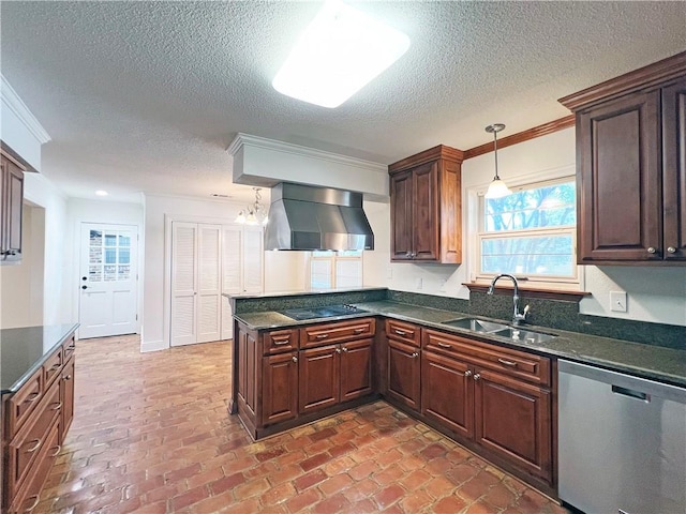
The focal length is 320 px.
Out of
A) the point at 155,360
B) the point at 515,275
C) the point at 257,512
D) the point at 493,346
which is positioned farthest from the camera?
the point at 155,360

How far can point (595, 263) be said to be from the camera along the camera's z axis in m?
1.94

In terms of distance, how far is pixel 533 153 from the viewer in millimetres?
2605

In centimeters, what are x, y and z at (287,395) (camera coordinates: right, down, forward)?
(-45, 114, 262)

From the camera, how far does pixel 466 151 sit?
3088 millimetres

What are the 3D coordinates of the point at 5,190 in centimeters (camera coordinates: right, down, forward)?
(-231, -46, 219)

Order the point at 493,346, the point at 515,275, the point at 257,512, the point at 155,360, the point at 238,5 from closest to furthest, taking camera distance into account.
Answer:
the point at 238,5 → the point at 257,512 → the point at 493,346 → the point at 515,275 → the point at 155,360

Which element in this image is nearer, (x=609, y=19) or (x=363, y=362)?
(x=609, y=19)

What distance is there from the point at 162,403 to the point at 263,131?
278 cm

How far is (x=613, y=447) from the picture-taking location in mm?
1632

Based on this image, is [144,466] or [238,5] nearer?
[238,5]

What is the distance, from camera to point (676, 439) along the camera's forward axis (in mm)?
1441

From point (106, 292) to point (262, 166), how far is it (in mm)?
4928

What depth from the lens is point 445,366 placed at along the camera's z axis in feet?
8.23

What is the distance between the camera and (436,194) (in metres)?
3.04

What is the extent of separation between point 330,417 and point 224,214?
402cm

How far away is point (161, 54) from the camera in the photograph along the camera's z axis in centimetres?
158

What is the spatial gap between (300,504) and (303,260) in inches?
190

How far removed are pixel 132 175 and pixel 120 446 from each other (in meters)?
3.01

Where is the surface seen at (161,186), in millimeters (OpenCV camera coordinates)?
(-2592, -1002, 4551)

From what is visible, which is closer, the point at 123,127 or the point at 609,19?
the point at 609,19

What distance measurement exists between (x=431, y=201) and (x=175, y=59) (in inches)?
90.5

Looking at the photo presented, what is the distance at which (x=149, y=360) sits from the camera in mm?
4484
